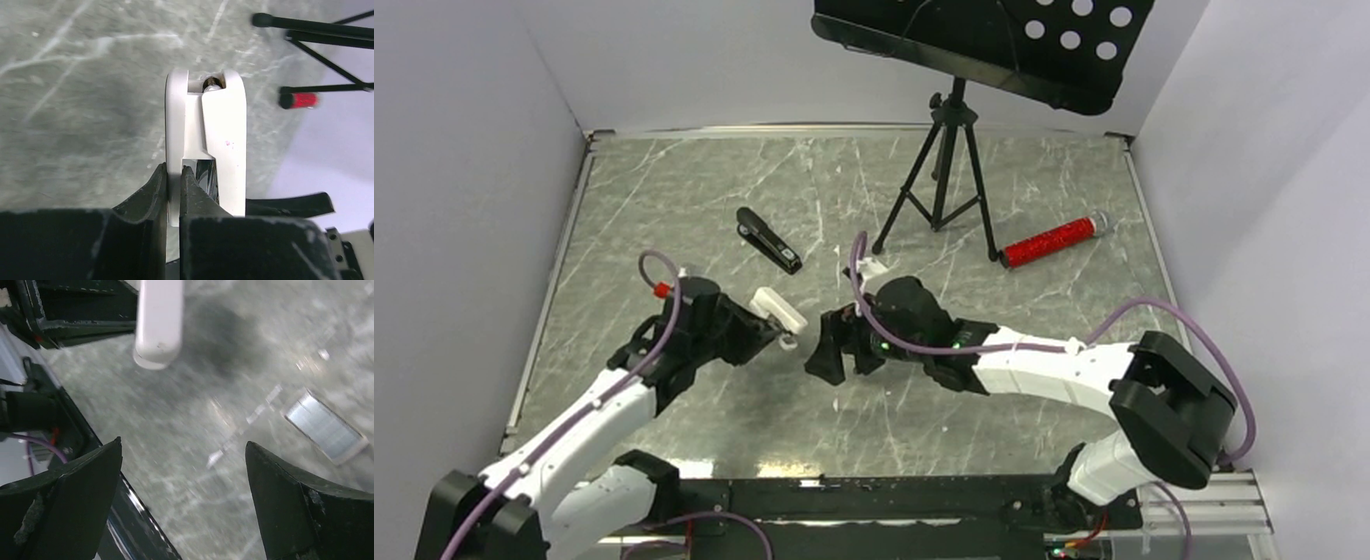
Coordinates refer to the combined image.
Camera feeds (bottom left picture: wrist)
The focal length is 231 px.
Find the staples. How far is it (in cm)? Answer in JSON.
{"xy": [324, 426], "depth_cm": 19.1}
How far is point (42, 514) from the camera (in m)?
0.07
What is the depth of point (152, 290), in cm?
13.5
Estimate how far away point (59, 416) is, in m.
0.37
